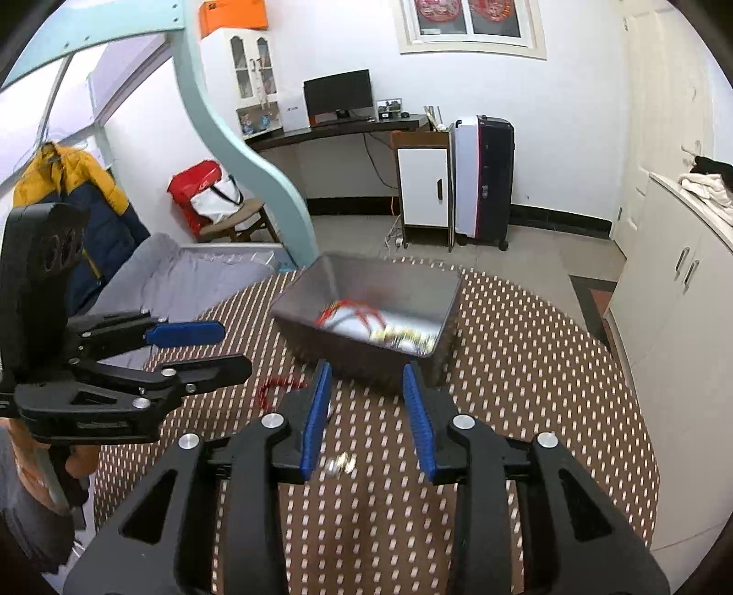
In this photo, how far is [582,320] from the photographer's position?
3.516 feet

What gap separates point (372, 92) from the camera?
1.620 meters

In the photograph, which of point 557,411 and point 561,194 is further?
point 561,194

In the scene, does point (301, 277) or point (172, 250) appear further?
point (172, 250)

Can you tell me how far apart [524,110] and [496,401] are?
2.036 m

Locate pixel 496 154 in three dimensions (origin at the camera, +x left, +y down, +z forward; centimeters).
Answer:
(-68.1, -75.6, 123.1)

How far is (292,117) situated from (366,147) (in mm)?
649

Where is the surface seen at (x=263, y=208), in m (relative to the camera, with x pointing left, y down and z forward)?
(0.638, -0.567, 1.632)

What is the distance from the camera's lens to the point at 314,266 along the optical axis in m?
0.273

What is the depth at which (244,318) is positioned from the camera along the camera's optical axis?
1.074ft

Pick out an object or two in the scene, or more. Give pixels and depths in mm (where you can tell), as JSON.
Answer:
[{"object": "red bracelet", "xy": [275, 387]}, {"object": "round table", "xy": [527, 389], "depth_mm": 201}]

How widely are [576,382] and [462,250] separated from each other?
154.3cm

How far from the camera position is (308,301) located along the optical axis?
0.902ft

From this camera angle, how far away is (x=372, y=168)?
203.8 centimetres

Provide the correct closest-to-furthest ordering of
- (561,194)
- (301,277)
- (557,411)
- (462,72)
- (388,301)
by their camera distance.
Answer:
(557,411) → (301,277) → (388,301) → (462,72) → (561,194)

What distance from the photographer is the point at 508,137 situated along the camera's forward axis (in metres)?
1.145

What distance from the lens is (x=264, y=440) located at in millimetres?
66

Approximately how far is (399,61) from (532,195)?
1361 millimetres
